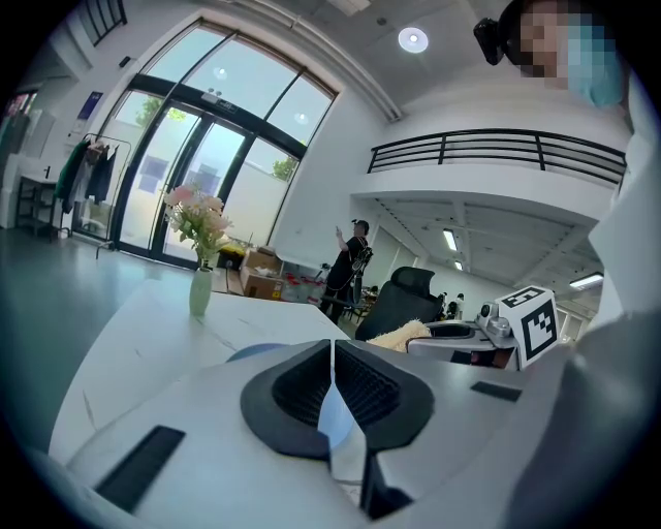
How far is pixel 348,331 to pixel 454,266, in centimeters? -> 477.3 centimeters
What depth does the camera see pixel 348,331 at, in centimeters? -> 262.6 centimeters
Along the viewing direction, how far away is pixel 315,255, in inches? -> 114.3 inches
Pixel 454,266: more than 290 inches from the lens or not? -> No
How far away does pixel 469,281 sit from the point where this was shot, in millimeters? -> 4305 millimeters
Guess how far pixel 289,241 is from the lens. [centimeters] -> 256.3 centimeters
